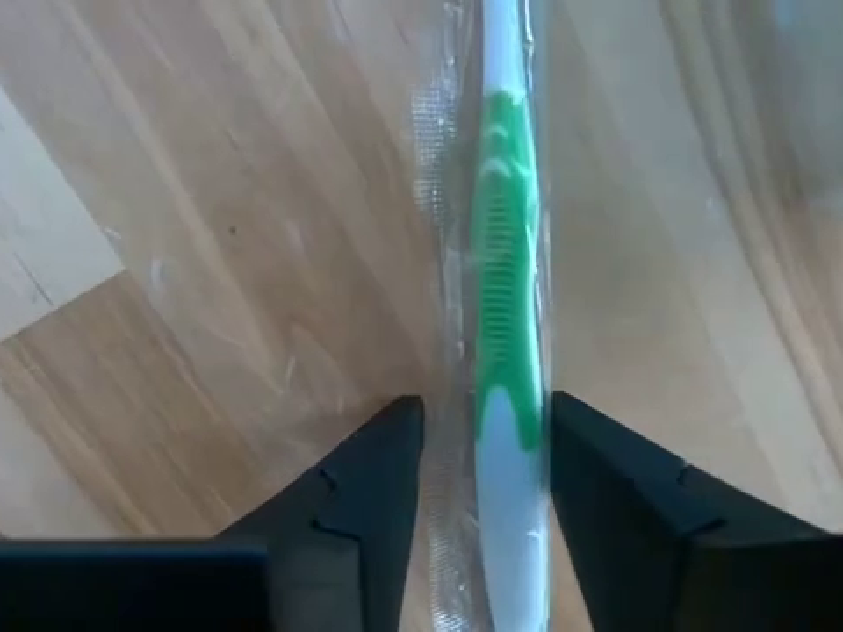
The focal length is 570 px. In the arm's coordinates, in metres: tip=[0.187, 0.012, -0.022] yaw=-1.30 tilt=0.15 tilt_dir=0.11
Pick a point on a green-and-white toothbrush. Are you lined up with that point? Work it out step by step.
Green-and-white toothbrush: at (503, 334)
Going straight down, the gripper lands at: (489, 411)
Gap right in the picture ≈ 0.000 m
Gap up in the picture ≈ 0.019 m
Picture right, in the arm's axes = (cos(yaw), sin(yaw)) = (cos(-1.30), sin(-1.30)) = (0.267, -0.964)
Picture up, in the arm's axes = (-sin(yaw), cos(yaw)) = (0.964, 0.267)
Move = gap right × picture right + gap up × picture up = 0.000 × (0.267, -0.964) + 0.019 × (0.964, 0.267) = (0.018, 0.005) m
New position = tip + move = (0.187, 0.012) + (0.018, 0.005) = (0.205, 0.017) m
Distance to move = √(0.018² + 0.005²) = 0.019 m
Lined up (within 0.02 m)? 0.019 < 0.02, so yes
